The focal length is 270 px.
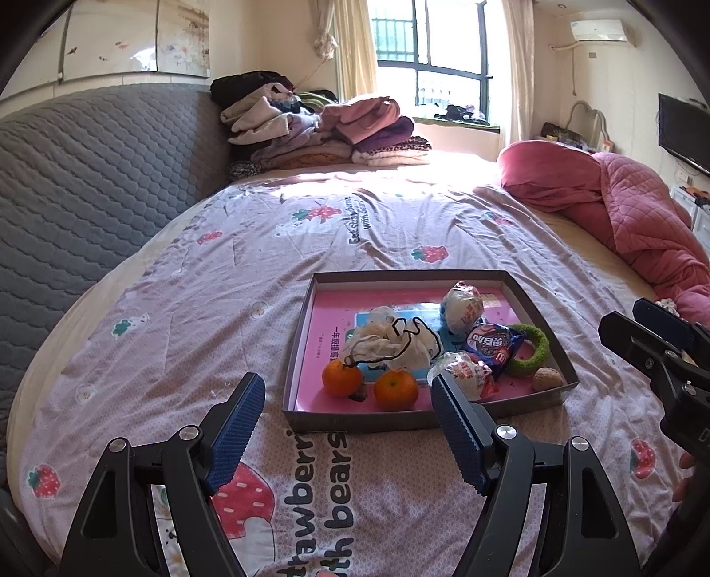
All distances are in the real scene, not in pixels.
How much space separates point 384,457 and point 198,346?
0.846ft

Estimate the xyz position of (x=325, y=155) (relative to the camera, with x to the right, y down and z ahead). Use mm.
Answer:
(-115, -692, 1134)

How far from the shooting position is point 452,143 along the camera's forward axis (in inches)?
93.67

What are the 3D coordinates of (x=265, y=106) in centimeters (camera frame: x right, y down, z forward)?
(-39.3, -91.4, 97.7)

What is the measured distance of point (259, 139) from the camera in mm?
1045

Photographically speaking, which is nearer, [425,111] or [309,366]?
[309,366]

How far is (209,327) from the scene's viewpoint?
0.343m

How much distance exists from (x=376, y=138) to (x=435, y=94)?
2569 mm

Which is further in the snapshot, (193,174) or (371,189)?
(193,174)

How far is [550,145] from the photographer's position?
60.7cm

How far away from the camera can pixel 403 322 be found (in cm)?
26.1

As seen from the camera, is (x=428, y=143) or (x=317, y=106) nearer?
(x=428, y=143)

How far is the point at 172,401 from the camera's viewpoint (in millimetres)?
250

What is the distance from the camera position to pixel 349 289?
0.401 m

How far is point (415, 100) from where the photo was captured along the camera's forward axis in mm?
2602

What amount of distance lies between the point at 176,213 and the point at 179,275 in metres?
0.528

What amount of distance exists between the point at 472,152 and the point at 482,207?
2.457 meters

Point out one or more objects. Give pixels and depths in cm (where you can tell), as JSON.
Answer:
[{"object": "walnut", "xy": [547, 378], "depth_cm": 21.5}, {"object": "white drawstring pouch", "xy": [391, 340], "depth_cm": 24.7}, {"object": "blue snack packet", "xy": [493, 346], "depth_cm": 25.4}, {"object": "pink quilt", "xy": [621, 213]}, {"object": "shallow cardboard box", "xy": [306, 311], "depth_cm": 34.7}, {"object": "grey padded headboard", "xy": [89, 178]}]
